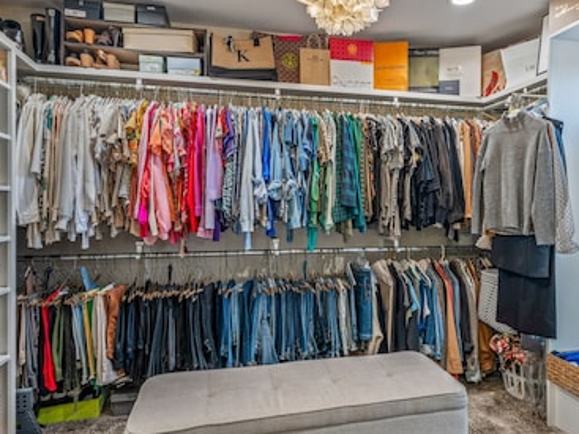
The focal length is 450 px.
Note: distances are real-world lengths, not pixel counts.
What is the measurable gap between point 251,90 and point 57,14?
1.30 m

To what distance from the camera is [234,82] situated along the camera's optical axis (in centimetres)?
314

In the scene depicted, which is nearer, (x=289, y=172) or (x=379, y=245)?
(x=289, y=172)

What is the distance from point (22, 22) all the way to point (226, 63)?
141 cm

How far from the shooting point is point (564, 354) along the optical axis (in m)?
2.48

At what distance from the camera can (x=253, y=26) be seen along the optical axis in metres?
3.39

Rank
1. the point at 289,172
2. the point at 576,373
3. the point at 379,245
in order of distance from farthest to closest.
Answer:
the point at 379,245, the point at 289,172, the point at 576,373

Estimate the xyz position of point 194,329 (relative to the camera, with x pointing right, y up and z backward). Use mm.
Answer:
(-573, -702, -2933)

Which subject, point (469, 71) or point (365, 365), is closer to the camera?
point (365, 365)

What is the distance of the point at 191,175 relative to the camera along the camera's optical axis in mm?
2828

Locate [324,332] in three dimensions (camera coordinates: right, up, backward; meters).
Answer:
(0.25, -0.78, -3.05)

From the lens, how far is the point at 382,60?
338cm

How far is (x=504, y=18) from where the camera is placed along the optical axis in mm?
2991

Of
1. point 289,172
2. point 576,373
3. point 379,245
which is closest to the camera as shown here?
point 576,373

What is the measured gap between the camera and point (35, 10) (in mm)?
3293

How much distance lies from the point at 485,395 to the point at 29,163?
3.25 m

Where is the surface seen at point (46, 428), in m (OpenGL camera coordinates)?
(-1.43, -1.27, -2.94)

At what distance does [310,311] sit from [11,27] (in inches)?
97.6

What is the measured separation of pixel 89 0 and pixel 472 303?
334 cm

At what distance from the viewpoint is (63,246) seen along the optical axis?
10.9 ft

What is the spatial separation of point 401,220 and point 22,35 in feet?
9.21

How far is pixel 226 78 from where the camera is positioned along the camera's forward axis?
124 inches

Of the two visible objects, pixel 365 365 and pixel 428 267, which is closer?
pixel 365 365
